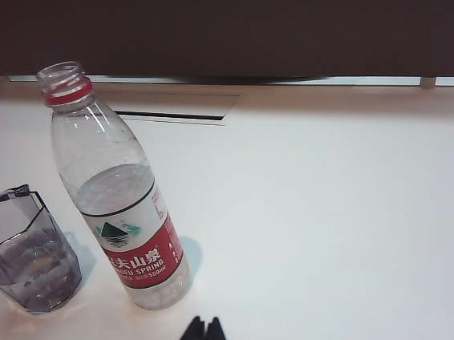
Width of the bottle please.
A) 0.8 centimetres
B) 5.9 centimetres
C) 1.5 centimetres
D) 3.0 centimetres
B) 5.9 centimetres
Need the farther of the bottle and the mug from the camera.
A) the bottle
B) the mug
B) the mug
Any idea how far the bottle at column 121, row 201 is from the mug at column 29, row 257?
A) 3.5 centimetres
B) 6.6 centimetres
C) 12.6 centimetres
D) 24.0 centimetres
C) 12.6 centimetres
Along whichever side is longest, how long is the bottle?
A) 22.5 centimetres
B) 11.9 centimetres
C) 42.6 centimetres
A) 22.5 centimetres
